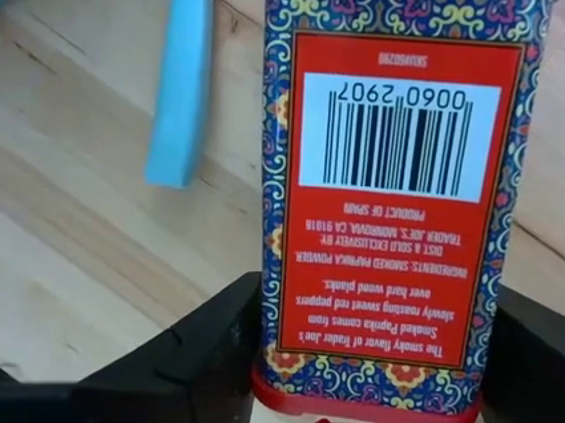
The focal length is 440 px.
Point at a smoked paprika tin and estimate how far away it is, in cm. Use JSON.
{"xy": [402, 61], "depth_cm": 7.0}
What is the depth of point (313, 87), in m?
0.07
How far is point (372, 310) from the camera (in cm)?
8.2
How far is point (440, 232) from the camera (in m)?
0.08
